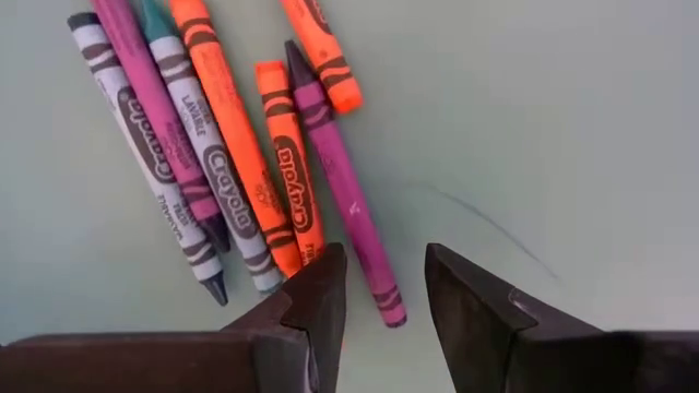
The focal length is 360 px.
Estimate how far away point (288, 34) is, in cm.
9.3
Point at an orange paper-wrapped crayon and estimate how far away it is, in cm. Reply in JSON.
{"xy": [270, 71], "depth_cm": 8.9}
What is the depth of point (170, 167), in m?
0.10
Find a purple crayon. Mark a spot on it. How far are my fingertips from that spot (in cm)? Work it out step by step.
Where the fingertips would meet: at (385, 262), depth ≈ 11.0 cm
Purple crayon: at (314, 105), depth ≈ 9.1 cm
Ahead = object depth - fingertip depth = 9.1 - 11.0 = -1.9 cm
Right of the fingertips ≈ -2.0 cm
Down from the fingertips ≈ -4.3 cm
Straight-line distance = √(ahead² + right² + down²) = √((-1.9)² + (-2.0)² + (-4.3)²) = 5.1 cm
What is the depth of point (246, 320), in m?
0.06
